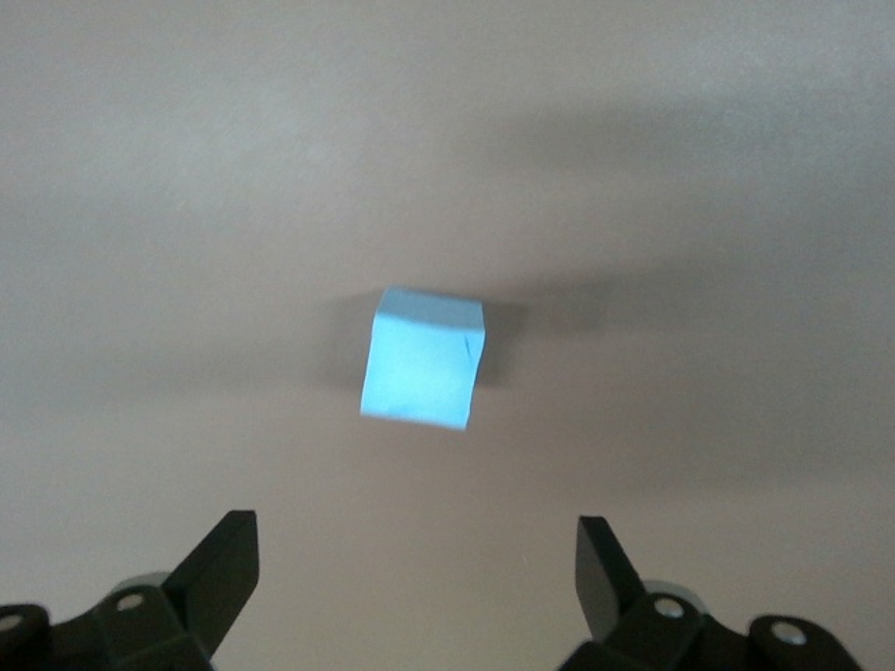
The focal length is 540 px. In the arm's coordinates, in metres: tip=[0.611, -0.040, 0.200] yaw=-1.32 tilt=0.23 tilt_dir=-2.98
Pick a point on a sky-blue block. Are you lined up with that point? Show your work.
Sky-blue block: at (427, 343)
Going straight down, the gripper lands at: (437, 372)
Error right in the image ≈ -0.006 m
Error up in the image ≈ 0.017 m
Image right, in the arm's axes = (cos(yaw), sin(yaw)) = (cos(-1.32), sin(-1.32)) = (0.248, -0.969)
Image up, in the arm's axes = (-sin(yaw), cos(yaw)) = (0.969, 0.248)
Move = error right × image right + error up × image up = -0.006 × (0.248, -0.969) + 0.017 × (0.969, 0.248) = (0.015, 0.010) m
Target = tip + move = (0.611, -0.040) + (0.015, 0.010) = (0.626, -0.030) m
Length of the move = √(0.015² + 0.010²) = 0.018 m
Lined up (within 0.02 m)? 0.018 < 0.02, so yes
